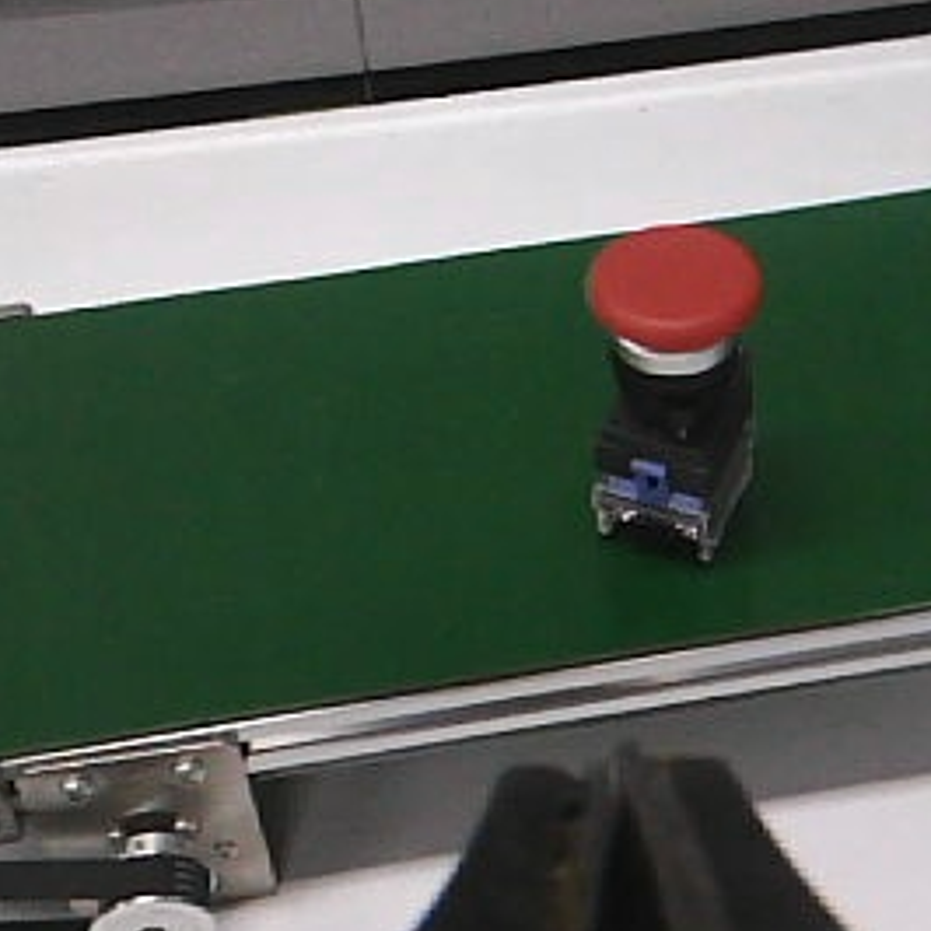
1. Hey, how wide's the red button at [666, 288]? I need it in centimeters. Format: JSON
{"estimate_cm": 3.6}
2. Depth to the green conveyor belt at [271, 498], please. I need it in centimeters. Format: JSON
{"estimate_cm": 42.9}
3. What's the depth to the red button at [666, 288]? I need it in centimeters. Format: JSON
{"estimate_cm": 35.5}
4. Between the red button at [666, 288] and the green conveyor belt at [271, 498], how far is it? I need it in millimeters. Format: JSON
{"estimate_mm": 129}
